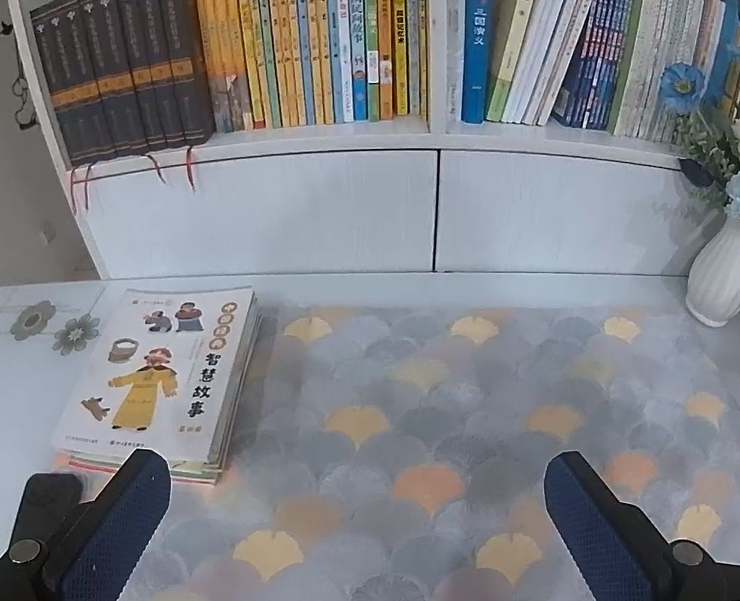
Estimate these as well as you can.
the spot at pixel (295, 49) camera depth: 46.1 centimeters
the patterned mat at (433, 498) vs the white bookshelf at (433, 139) closest: the patterned mat
spatial distance the white bookshelf at (433, 139) to the patterned mat at (433, 498): 36.8 centimeters
proximity winner the spot at pixel (111, 414) vs the spot at pixel (513, 394): the spot at pixel (111, 414)
the spot at pixel (566, 575) depth value: 29.2 centimeters
the spot at pixel (111, 102) depth: 46.4 centimeters
the spot at pixel (407, 441)-the spot at pixel (611, 590) closer to camera: the spot at pixel (611, 590)
